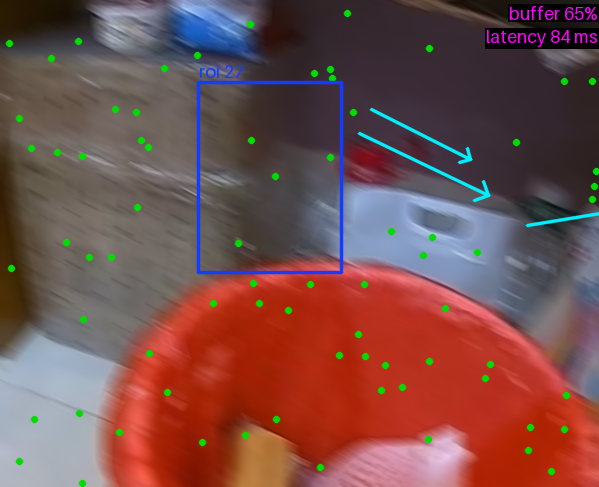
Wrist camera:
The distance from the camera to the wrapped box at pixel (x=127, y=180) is 72.3 cm.
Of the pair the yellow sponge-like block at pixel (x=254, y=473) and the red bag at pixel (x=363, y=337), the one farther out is the red bag.
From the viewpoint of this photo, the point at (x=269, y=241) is 87.6 cm away.
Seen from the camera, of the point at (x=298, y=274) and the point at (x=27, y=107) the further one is the point at (x=27, y=107).
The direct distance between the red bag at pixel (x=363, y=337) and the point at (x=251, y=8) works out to 45.0 cm.
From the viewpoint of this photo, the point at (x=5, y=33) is 71.6 cm away.
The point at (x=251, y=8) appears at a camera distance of 62.9 cm.
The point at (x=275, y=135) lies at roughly 77.4 cm from the camera.
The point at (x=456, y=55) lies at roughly 83.3 cm from the camera.
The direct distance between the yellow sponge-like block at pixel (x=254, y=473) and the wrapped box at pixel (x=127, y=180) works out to 50.4 cm.
